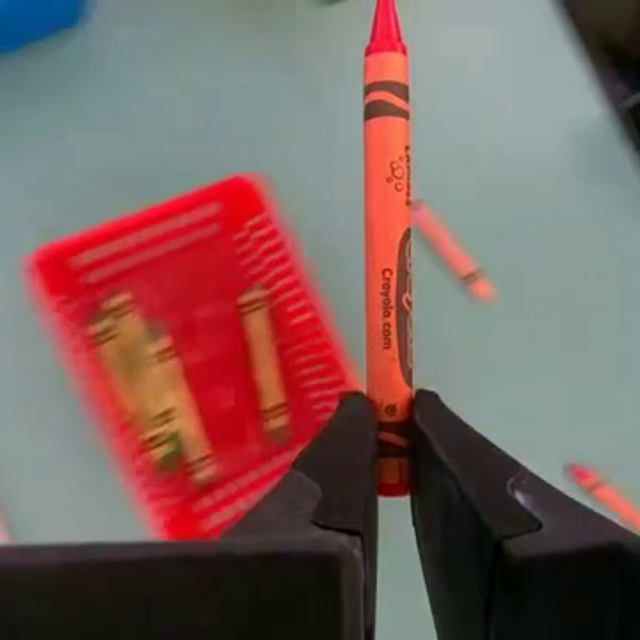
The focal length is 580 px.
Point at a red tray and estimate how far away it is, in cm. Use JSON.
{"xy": [201, 248], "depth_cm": 31.3}
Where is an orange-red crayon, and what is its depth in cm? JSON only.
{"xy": [388, 63], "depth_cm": 10.5}
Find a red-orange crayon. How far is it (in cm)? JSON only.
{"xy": [463, 265], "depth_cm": 37.6}
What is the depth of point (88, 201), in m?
0.310
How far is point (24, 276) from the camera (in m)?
0.297
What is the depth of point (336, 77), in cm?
36.3
